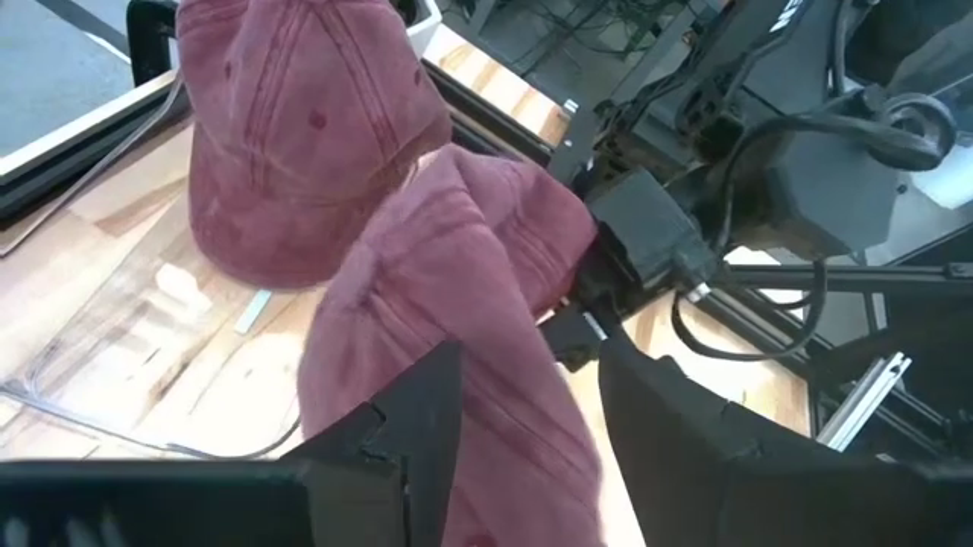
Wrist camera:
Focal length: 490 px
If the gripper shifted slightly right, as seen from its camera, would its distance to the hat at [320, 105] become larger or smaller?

Larger.

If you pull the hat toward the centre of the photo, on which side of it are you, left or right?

Right.

